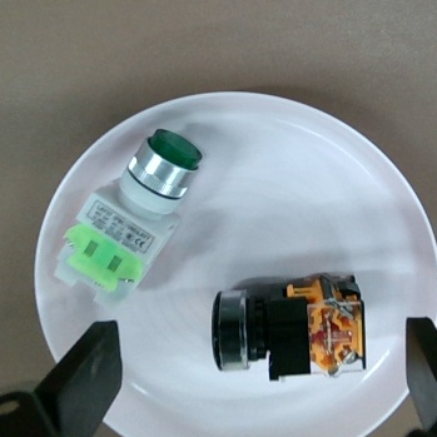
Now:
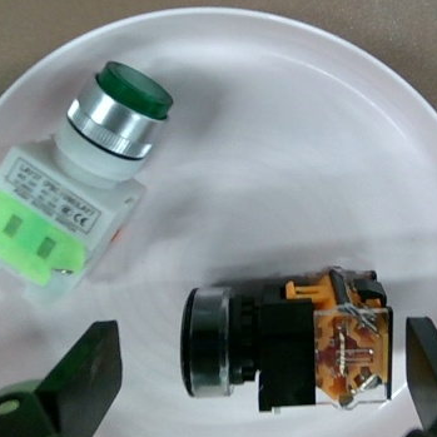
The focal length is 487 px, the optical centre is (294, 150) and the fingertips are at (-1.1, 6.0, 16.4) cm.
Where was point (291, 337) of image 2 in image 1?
[291, 324]
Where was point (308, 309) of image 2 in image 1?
[303, 304]
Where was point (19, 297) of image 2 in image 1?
[91, 301]
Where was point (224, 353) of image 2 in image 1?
[243, 338]
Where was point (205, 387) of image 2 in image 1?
[230, 363]
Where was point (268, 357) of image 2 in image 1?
[275, 339]
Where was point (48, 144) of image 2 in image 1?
[115, 189]
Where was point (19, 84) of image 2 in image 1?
[95, 146]
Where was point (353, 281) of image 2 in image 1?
[337, 283]
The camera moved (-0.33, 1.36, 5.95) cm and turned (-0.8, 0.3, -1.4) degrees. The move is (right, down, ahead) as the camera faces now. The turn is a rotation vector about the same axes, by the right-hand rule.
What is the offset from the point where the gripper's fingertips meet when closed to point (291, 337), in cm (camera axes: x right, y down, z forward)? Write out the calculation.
Same point in image 1: (291, 324)
Lens distortion: small
Without the rotation = (291, 324) rotated by (0.8, -0.3, 1.4) degrees = (284, 316)
Shift in y = 316 − 337 = -21 px
Pixels from centre = 316 − 150 = 166 px
Depth = (focal length × move down − pixels from centre × move ahead) ÷ shift = (487 × 1.36 − 166 × 5.95) ÷ (-21) = (662.32 − 987.7) ÷ (-21) = -325.38 ÷ (-21) = 15.5 cm
Right of the camera = (x − centre x) × depth ÷ focal length = (291 − 294) × 15.5 ÷ 487 = -0.1 cm
Down from the camera = (y − centre y) × depth ÷ focal length = (337 − 150) × 15.5 ÷ 487 = 6.0 cm
From the fingertips = (right, down, depth) − fingertips = (-0.1, 6.0, 15.5) − (-1.1, 6.0, 16.4) = (1.0, 0.0, -0.9) cm
Is that point where the fingertips would close? yes
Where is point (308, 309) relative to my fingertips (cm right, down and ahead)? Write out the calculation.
Same point in image 1: (303, 304)
Lens distortion: small, but the point shifts too little to triangulate reliably
Estimated depth ≈ 15.5 cm
Right of the camera = (x − centre x) × depth ÷ focal length = (308 − 294) × 15.5 ÷ 487 = 0.4 cm
Down from the camera = (y − centre y) × depth ÷ focal length = (309 − 150) × 15.5 ÷ 487 = 5.1 cm
From the fingertips = (right, down, depth) − fingertips = (0.4, 5.1, 15.5) − (-1.1, 6.0, 16.4) = (1.5, -0.9, -0.9) cm
Is that point where the fingertips would close? yes
